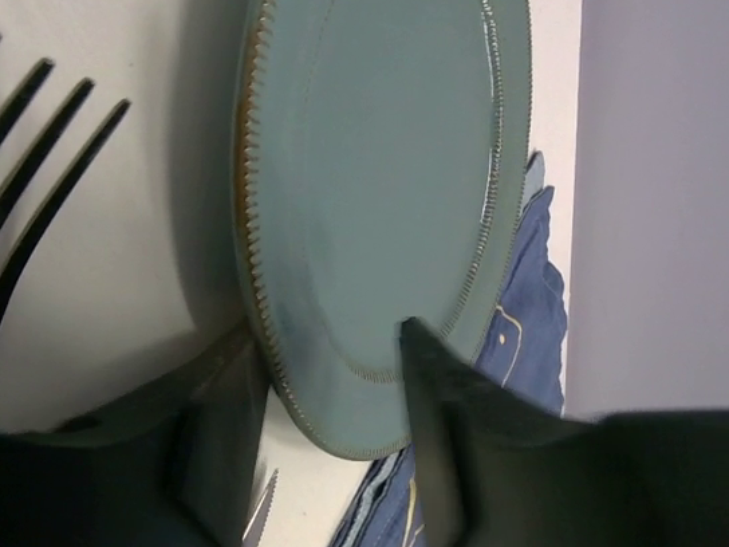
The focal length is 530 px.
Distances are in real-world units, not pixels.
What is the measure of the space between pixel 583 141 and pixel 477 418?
0.539 meters

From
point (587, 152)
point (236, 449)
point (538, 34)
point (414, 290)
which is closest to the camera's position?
point (236, 449)

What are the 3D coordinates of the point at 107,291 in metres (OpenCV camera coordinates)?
(-0.054, 0.004, 0.108)

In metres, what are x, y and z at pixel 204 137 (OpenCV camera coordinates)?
(-0.038, -0.032, 0.124)

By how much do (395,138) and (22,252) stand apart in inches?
5.19

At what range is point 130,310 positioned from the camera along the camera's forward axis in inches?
4.47

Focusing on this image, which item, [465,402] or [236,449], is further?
[236,449]

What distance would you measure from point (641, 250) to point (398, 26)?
514 millimetres

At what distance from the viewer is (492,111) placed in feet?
0.867

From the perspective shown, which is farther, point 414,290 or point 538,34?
point 538,34

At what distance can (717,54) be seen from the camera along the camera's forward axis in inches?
17.37

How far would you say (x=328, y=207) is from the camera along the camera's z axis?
0.161m

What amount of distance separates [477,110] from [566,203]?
29.7 centimetres

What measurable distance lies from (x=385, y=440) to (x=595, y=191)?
1.551ft

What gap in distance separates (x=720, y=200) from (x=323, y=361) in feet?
1.697

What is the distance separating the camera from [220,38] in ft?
0.404

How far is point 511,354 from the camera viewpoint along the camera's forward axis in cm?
36.6

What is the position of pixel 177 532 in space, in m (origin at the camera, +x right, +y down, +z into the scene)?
(-0.026, 0.036, 0.073)

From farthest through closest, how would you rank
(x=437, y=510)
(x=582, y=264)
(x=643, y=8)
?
(x=582, y=264)
(x=643, y=8)
(x=437, y=510)

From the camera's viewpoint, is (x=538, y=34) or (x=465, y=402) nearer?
(x=465, y=402)

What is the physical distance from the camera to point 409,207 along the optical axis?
209 millimetres

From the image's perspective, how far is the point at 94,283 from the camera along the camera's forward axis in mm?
105

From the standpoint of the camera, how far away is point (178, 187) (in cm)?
11.9
